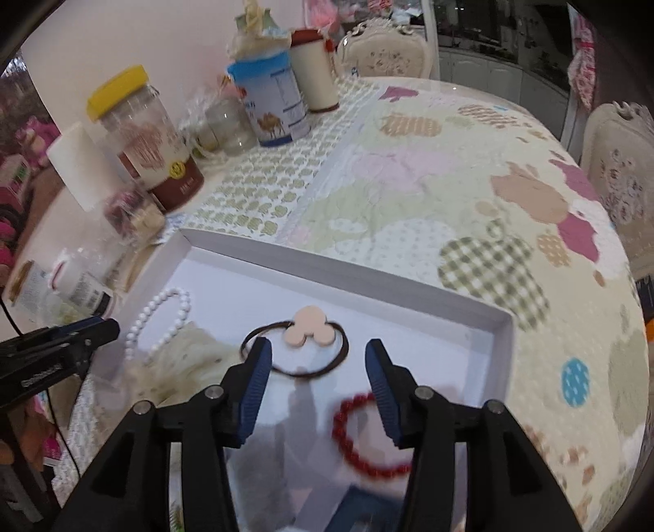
What distance separates pixel x=185, y=175 from the camera? (in centimeters) Return JSON. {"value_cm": 34.5}
Does pixel x=405, y=321 appear closer to the camera than pixel x=479, y=143 in this picture? Return JSON. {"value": true}
Report the depth value at pixel x=415, y=246. (in centimeters) Return JSON. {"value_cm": 21.3}
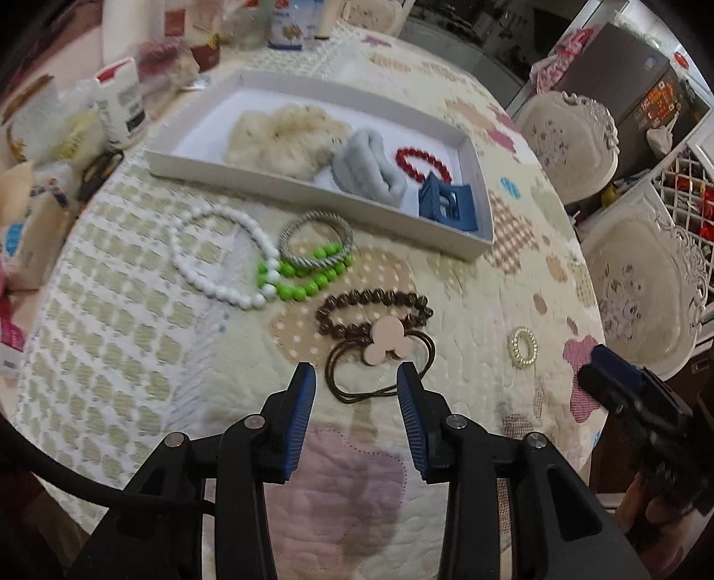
What distance separates pixel x=144, y=288 from the camera? (in centimeters) Return JSON. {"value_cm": 16.0}
Does pixel x=457, y=78 appear closer to the camera than pixel x=320, y=95 in this picture? Return JSON. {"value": false}
Report the depth value at pixel x=494, y=308. (in centimeters) Return JSON. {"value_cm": 24.1}
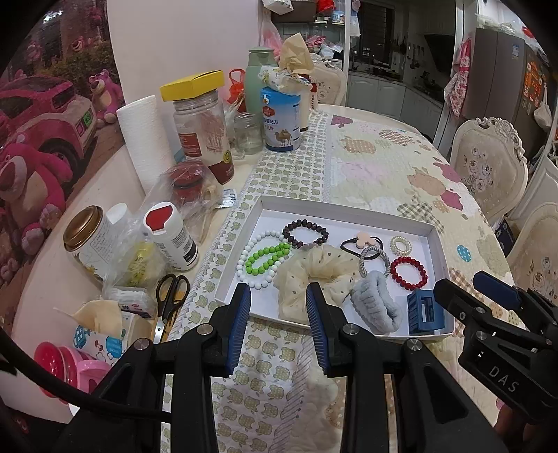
What distance separates pixel x=142, y=328 from the camera? (in centimeters) Return JSON. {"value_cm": 23.9}
Does pixel x=360, y=264 appear closer to the camera than pixel x=378, y=62 in this picture? Return JSON. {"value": true}
Report the depth value at pixel x=301, y=116. (in centimeters) Return JSON. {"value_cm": 59.7}
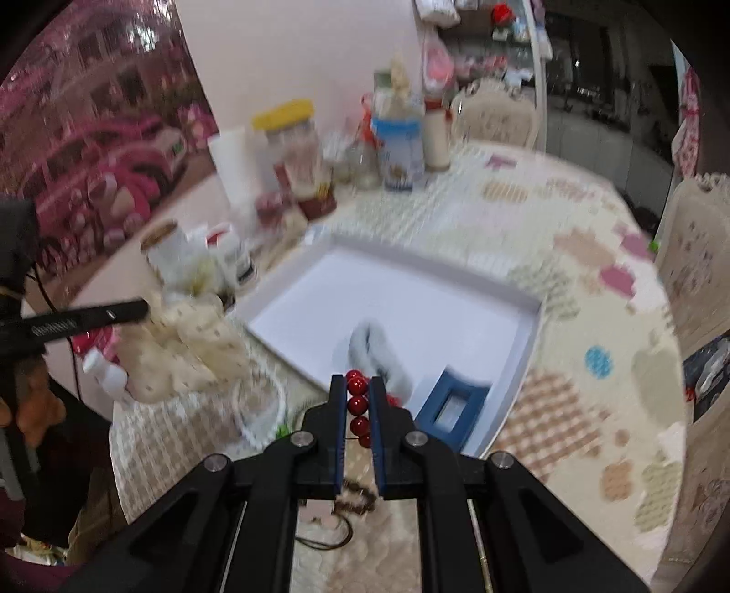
What distance separates pixel x=136, y=428 from the camera? (in centimeters) Return JSON. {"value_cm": 28.8}
Does pixel x=333, y=522 appear closer to the camera than pixel x=154, y=456 in this picture? Return JSON. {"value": true}
Report the depth value at pixel x=500, y=414. (in centimeters) Return JSON. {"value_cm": 21.4}
